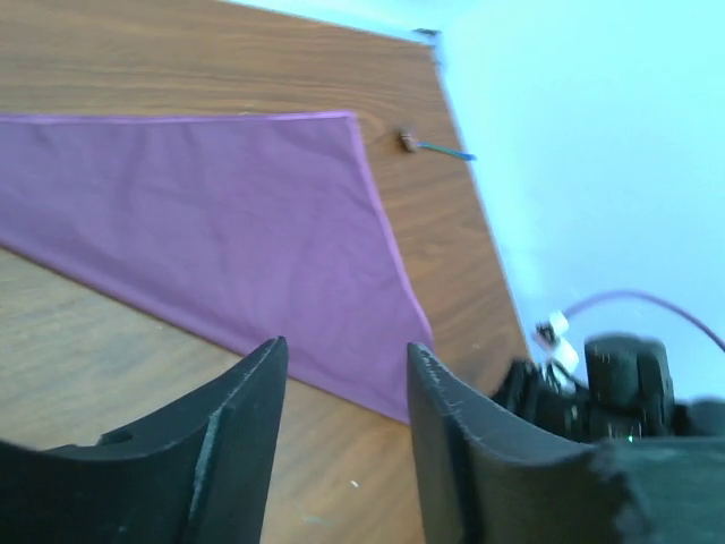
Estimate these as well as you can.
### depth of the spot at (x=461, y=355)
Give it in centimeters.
Seen from the camera, the spot at (x=461, y=355) lies at a depth of 63.8 centimeters.

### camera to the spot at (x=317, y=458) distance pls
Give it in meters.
From where the picture was taken, the spot at (x=317, y=458) is about 0.440 meters away.

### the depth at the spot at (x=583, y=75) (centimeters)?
The spot at (x=583, y=75) sits 66.3 centimeters from the camera.

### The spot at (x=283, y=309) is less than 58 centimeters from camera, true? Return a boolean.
True

